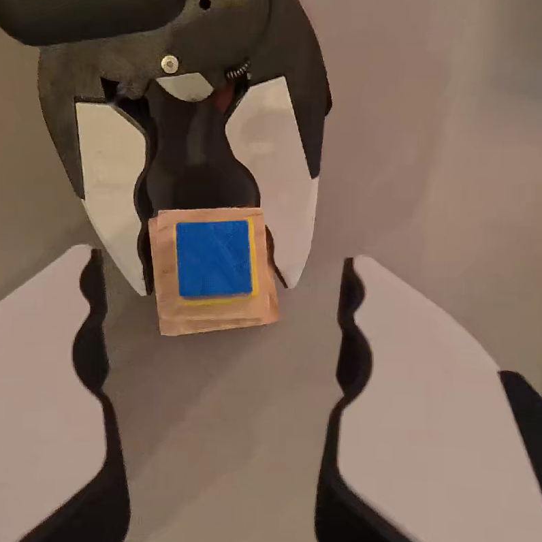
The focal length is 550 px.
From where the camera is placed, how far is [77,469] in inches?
2.77

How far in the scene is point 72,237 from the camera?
0.911 ft

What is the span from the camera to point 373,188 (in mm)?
297

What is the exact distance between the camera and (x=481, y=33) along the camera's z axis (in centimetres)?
31.3

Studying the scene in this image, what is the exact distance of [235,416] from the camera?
275mm

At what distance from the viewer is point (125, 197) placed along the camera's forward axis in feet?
0.723

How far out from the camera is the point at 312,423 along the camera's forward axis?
0.914 ft

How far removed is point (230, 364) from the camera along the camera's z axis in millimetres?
278

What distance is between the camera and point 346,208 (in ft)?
0.966
